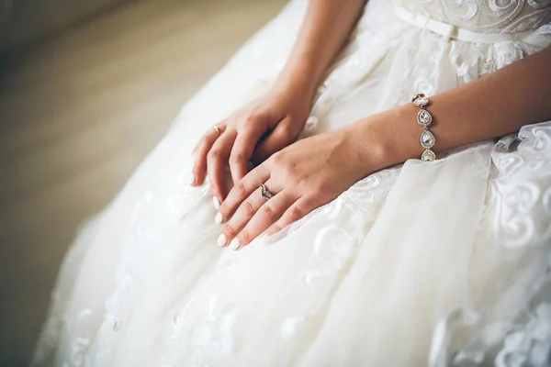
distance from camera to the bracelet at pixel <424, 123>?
about 21.4 in
